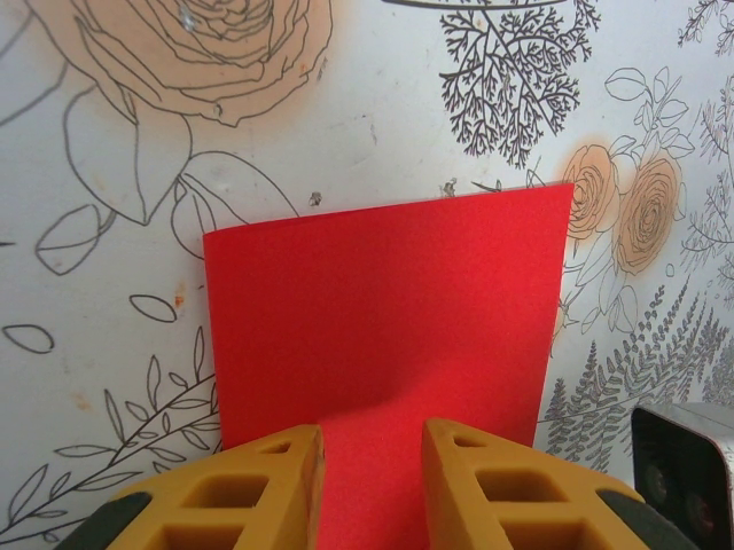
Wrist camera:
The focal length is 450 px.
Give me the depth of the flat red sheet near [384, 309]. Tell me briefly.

The depth is 9.3 cm.

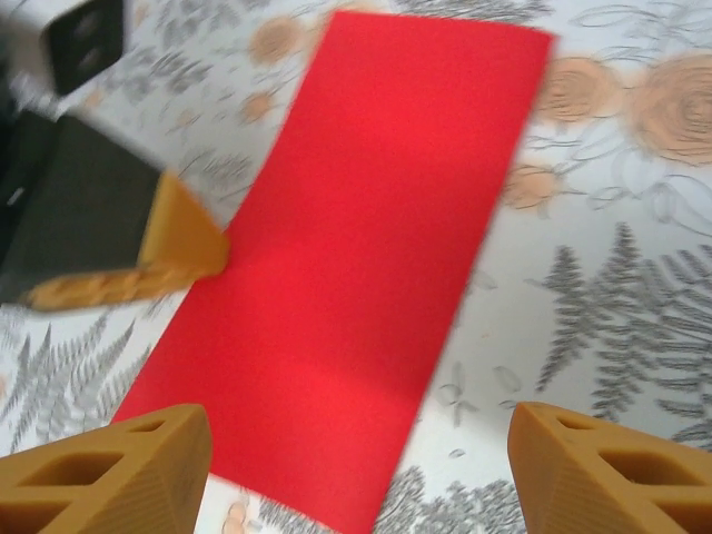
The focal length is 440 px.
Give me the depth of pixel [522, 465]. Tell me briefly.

The depth is 8.9 cm.

